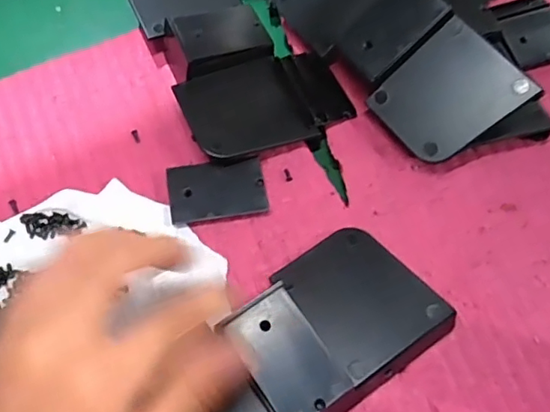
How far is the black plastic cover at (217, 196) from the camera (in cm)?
32.5
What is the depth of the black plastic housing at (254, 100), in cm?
34.2
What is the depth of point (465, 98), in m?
0.315
